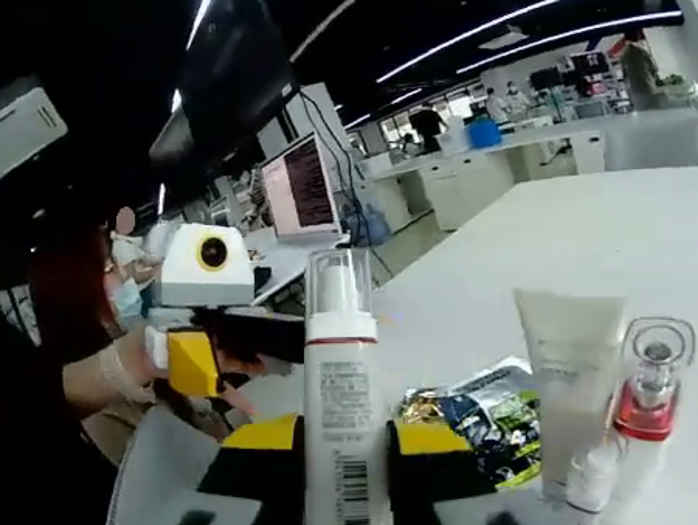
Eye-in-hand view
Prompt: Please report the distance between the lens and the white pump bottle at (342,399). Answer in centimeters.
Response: 10

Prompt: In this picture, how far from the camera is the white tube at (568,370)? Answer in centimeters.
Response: 13

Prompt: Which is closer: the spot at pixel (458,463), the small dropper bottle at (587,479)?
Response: spot at pixel (458,463)

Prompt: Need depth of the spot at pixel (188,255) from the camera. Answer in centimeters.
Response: 22

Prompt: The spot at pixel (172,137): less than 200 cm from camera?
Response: Yes

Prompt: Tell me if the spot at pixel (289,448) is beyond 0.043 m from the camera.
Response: Yes

